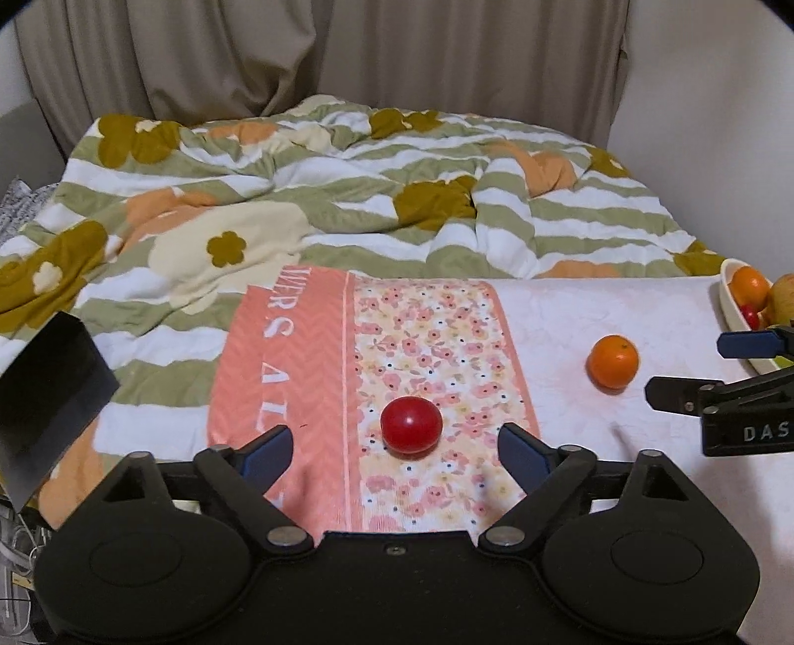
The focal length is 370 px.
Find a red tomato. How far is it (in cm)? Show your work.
Location: (412, 424)
Endpoints: (380, 425), (442, 425)
Apparent size = 442 - 380 = 62 px
Actual size: about 3.3 cm
Distance from the camera = focal length * actual size / apparent size = 370 * 3.3 / 62 = 19.7 cm
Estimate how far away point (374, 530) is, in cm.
17.3
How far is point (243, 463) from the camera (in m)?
0.108
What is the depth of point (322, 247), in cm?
57.9
